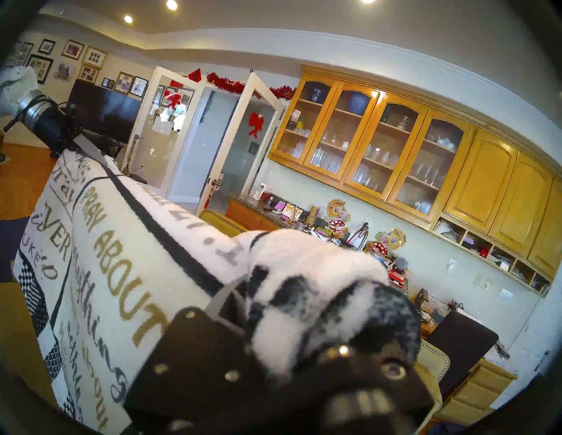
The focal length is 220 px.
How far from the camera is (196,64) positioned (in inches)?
128.28

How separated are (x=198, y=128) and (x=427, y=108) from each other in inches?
125.14

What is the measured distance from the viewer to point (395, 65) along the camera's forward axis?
160.7 centimetres

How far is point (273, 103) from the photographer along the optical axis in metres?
2.314

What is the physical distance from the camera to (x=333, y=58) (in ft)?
6.077

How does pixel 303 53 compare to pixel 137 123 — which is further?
pixel 137 123

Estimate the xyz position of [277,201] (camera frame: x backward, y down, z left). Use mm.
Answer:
(-2360, -150, -7)

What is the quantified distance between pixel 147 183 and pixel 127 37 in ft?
9.506

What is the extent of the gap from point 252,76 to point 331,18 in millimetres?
897

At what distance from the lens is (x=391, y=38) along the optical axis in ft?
4.958

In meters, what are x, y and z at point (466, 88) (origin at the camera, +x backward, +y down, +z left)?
(-1.352, -1.015, -1.516)

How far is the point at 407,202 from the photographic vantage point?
1.776m

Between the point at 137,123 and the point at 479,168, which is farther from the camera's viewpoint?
the point at 137,123

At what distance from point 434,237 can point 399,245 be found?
13.13 inches

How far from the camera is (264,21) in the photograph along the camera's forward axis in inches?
79.37

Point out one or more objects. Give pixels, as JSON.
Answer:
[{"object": "blanket", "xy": [122, 258]}]

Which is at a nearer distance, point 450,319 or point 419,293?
point 450,319

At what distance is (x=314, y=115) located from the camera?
2.155 meters
